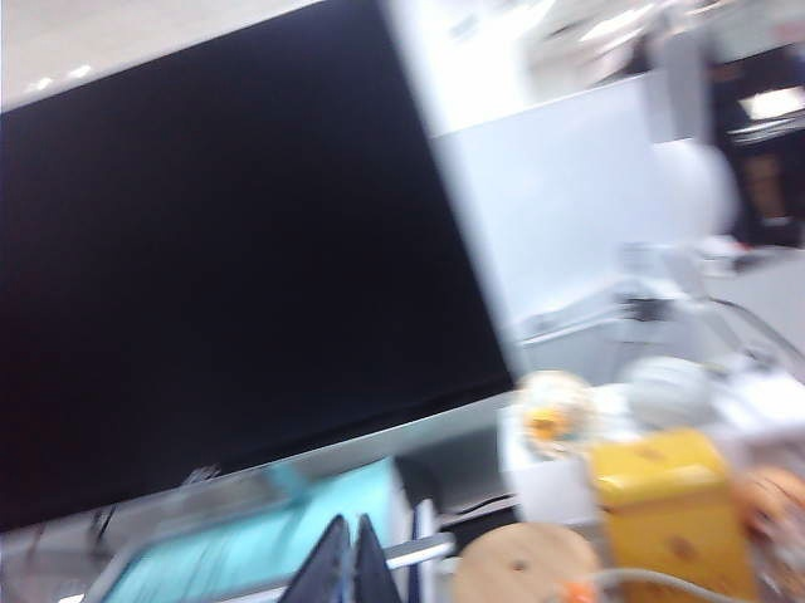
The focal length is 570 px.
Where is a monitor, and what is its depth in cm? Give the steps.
Pixel: (239, 264)
Opposite edges: (136, 67), (258, 463)
Apparent span = √((258 - 136)² + (463 - 67)²) = 414 px
Actual span ≈ 29.9 cm
Depth = focal length · actual span / apparent span = 570 · 29.9 / 414 = 41.2 cm
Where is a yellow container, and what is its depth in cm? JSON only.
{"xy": [667, 503], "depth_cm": 36.7}
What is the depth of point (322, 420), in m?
0.45
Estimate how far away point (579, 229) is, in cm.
66.2
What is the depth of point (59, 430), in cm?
44.3
